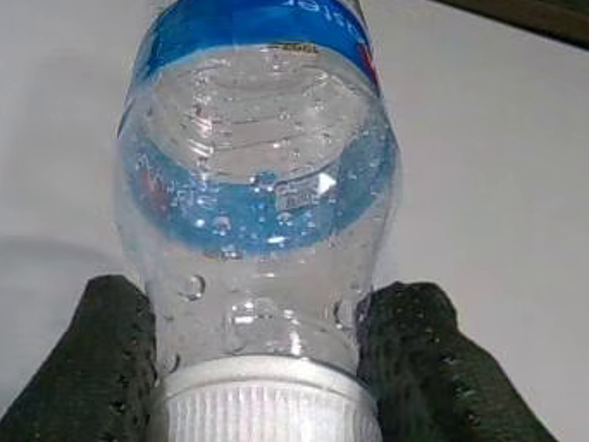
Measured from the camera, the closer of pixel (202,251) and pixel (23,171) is pixel (202,251).
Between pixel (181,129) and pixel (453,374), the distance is 6 centimetres.
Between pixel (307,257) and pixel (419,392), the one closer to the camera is pixel (419,392).
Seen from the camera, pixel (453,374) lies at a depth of 8 centimetres.
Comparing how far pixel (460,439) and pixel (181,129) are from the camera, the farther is pixel (181,129).
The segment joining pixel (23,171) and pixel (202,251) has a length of 16 centimetres.
